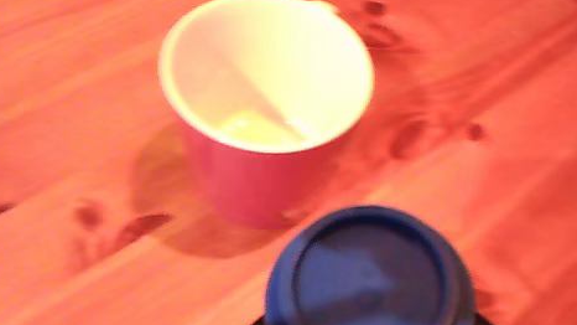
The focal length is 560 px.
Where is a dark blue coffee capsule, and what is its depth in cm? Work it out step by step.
Location: (369, 298)
Opposite edges: (265, 305), (473, 305)
Size in pixels = 473 − 265 = 208 px
Actual size ≈ 3.5 cm
Distance = focal length × actual size / size in pixels = 560 × 3.5 / 208 = 9.4 cm
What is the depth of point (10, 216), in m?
0.254
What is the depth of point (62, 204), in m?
0.261
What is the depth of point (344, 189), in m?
0.291
